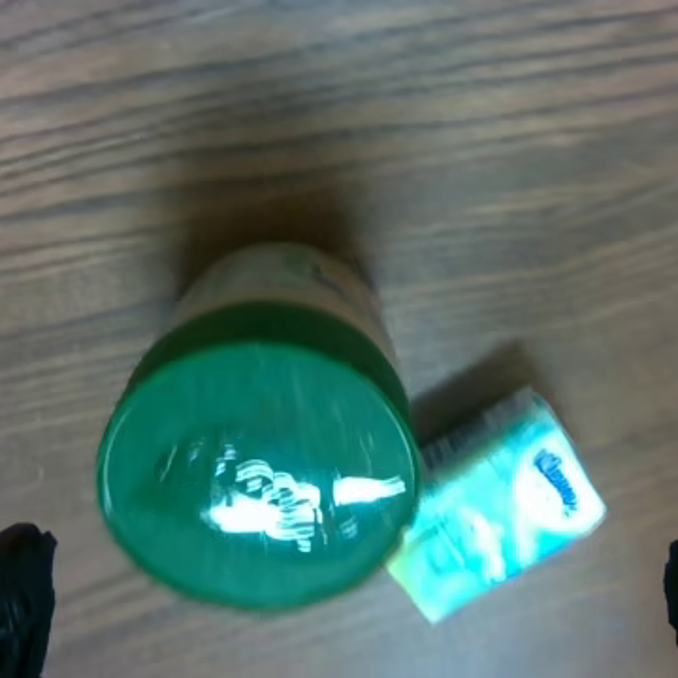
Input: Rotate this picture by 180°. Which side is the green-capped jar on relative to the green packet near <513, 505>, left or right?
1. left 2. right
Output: 2. right
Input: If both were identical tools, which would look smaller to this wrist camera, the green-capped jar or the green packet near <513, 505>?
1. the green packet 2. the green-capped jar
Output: 1. the green packet
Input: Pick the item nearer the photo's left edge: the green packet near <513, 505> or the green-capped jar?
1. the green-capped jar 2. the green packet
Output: 1. the green-capped jar
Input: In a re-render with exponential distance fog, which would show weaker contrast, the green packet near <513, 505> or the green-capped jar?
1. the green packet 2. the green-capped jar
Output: 1. the green packet
